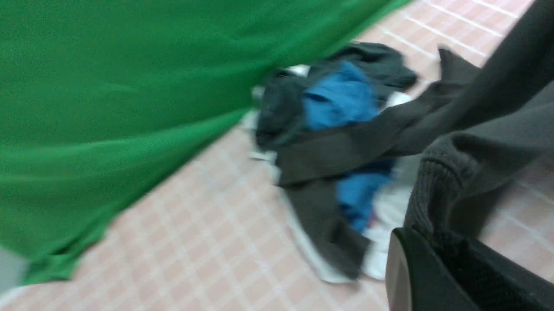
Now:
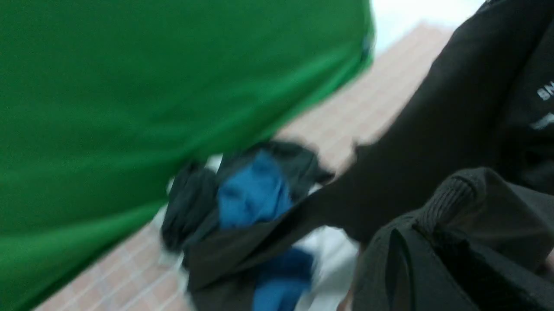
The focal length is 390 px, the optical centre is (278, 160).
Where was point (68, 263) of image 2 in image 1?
[174, 157]
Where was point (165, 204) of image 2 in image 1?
[252, 109]
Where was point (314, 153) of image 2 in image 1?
[400, 56]
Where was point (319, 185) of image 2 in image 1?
[404, 91]
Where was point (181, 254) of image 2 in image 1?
[270, 153]
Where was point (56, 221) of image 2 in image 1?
[163, 121]
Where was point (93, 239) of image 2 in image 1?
[194, 137]
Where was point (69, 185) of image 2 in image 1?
[172, 89]
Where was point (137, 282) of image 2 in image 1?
[234, 175]
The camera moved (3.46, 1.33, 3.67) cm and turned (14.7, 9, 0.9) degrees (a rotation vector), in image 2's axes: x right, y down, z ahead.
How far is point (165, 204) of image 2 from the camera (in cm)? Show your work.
In image 1: (252, 109)
Lens distortion: small
With the camera's turn undone = (252, 109) rotated by (-14.7, -9, -0.9) degrees = (189, 211)
Parallax in x = 189 - 165 = 24 px
Pixels from centre = 189 - 278 = -89 px
Depth = (focal length × move right - pixels from centre × move ahead) / parallax = (390 × 3.46 - (-89) × 3.67) / 24 = (1349.4 - (-326.63)) / 24 = 1676.03 / 24 = 69.8 cm
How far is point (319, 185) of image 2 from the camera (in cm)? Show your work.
In image 1: (404, 91)
Lens distortion: small
With the camera's turn undone = (404, 91) rotated by (-14.7, -9, -0.9) degrees = (337, 191)
Parallax in x = 337 - 319 = 18 px
Pixels from centre = 337 - 278 = 59 px
Depth = (focal length × move right - pixels from centre × move ahead) / parallax = (390 × 3.46 - 59 × 3.67) / 18 = (1349.4 - 216.53) / 18 = 1132.87 / 18 = 62.9 cm
